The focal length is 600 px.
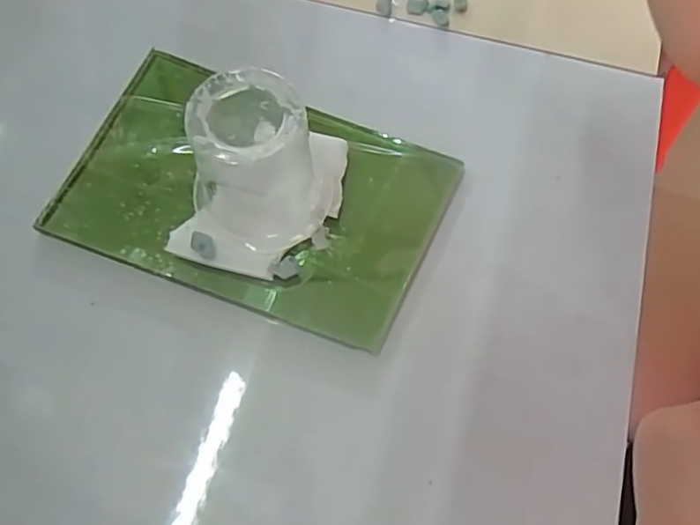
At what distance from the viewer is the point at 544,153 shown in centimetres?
18.0

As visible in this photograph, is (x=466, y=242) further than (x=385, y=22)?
No

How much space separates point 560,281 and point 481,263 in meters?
0.022

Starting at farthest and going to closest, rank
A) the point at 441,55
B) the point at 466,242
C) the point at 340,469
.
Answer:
the point at 441,55, the point at 466,242, the point at 340,469

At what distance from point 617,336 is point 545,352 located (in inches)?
0.78

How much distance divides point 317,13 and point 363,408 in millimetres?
133

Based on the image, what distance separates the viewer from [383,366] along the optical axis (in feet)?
0.509

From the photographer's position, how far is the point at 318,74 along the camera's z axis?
193 millimetres

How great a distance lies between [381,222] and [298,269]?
27 mm

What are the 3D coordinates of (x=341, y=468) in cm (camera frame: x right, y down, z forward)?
(-0.2, 5.1, 14.8)

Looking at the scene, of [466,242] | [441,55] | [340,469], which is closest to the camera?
[340,469]

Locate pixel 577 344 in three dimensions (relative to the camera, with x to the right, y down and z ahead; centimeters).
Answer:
(6.0, 2.2, 15.9)

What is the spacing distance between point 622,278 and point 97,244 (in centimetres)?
14.5

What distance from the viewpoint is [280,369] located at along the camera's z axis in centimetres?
15.5

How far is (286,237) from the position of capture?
162mm

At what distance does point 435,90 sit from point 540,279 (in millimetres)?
71

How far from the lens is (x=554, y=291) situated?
16.5 centimetres

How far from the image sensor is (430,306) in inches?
6.39

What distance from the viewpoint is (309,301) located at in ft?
0.521

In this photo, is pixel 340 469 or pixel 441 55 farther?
pixel 441 55

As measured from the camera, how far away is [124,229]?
167mm

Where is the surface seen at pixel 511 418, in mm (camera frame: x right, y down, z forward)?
(41, 39, 150)

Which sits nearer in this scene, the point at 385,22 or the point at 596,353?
the point at 596,353
